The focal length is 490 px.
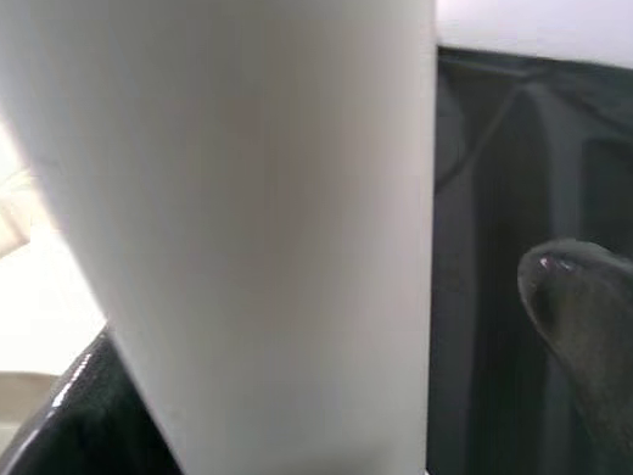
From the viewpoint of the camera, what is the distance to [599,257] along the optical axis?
0.256ft

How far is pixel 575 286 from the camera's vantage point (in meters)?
0.08

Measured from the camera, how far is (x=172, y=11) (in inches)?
1.35

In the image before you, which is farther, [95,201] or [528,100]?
[528,100]

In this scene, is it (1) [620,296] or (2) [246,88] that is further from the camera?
(1) [620,296]

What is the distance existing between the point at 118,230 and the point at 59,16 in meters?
0.02

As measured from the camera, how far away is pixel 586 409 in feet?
0.26

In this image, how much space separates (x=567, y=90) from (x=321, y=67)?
1.550 ft

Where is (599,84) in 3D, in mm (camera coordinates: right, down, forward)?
(250, -135, 417)

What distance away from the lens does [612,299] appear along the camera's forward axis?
7.0 cm

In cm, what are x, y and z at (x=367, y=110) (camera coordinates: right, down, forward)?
(0.4, -1.1, 4.2)

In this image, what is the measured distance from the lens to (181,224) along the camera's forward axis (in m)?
0.04

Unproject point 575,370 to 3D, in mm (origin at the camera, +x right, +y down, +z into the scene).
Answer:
(43, 22, 79)

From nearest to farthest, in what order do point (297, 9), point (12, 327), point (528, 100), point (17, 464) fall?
point (297, 9) < point (17, 464) < point (12, 327) < point (528, 100)

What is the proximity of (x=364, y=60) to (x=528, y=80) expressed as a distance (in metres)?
0.48

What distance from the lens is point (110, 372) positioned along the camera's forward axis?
64mm

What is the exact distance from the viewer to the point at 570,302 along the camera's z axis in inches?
3.11

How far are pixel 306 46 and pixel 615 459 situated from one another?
72mm

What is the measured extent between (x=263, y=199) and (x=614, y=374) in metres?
0.06

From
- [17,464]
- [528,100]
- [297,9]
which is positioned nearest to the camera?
[297,9]

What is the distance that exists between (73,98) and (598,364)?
76 millimetres

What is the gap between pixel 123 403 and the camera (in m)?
0.06

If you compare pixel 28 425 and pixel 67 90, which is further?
pixel 28 425
